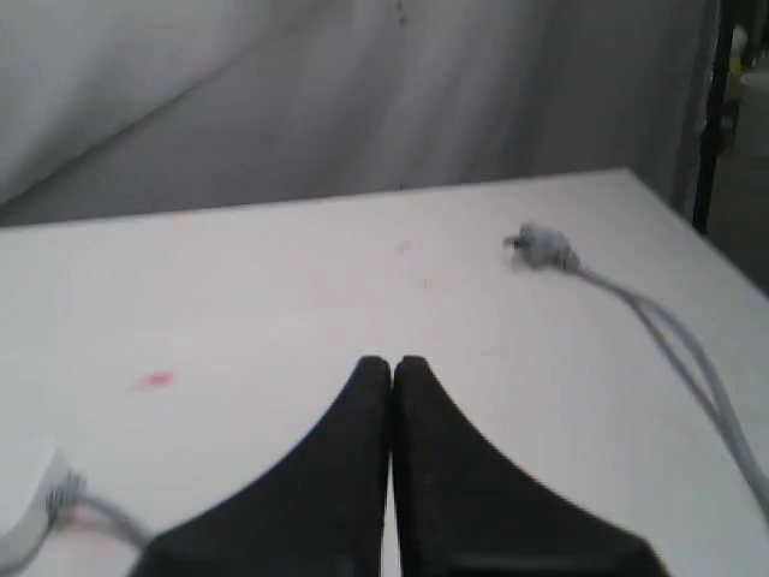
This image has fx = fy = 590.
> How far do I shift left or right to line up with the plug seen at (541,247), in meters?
0.142 m right
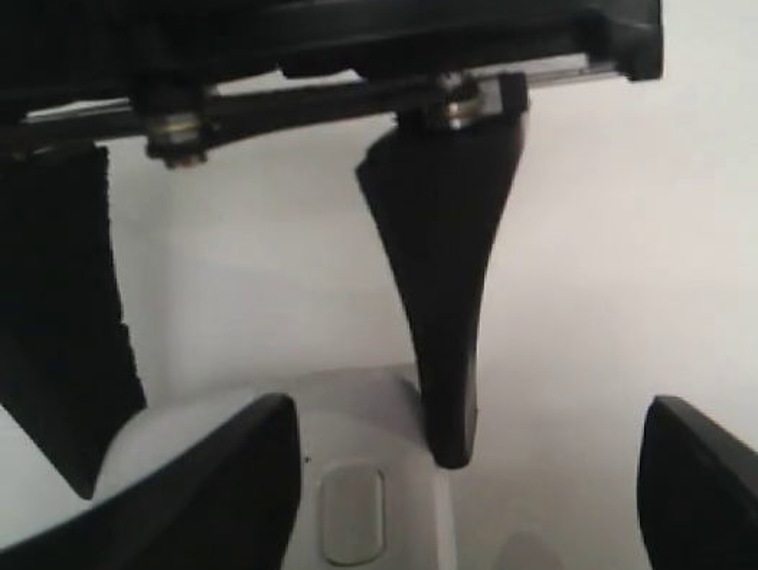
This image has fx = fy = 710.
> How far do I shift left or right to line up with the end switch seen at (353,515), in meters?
0.022 m left
